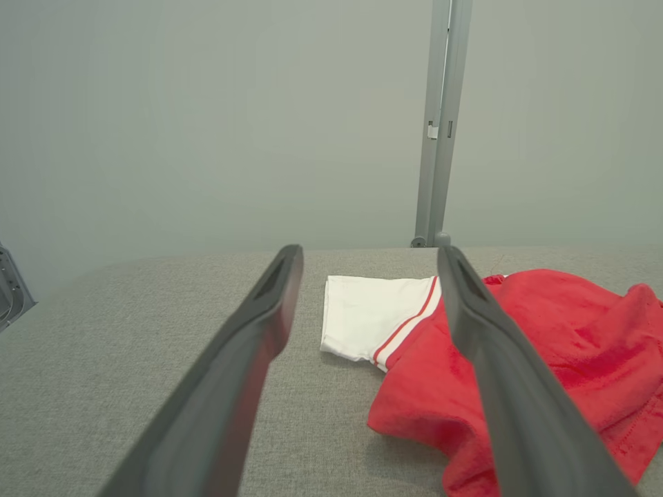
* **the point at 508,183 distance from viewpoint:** 72.6 cm
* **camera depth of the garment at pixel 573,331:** 23.0 cm
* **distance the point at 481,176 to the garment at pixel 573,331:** 56.3 cm
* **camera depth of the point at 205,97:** 65.3 cm
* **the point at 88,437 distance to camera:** 24.6 cm
